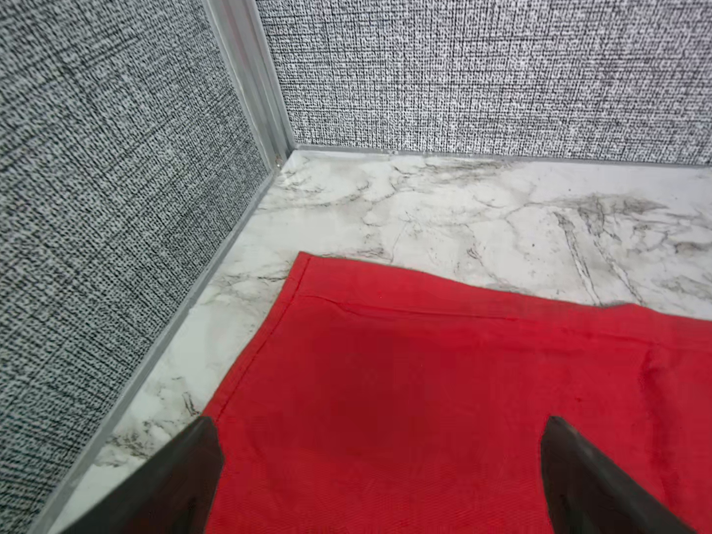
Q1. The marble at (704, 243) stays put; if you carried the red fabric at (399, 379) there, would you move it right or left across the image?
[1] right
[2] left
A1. 1

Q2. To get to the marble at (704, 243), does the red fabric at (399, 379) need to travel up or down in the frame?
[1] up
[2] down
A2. 1

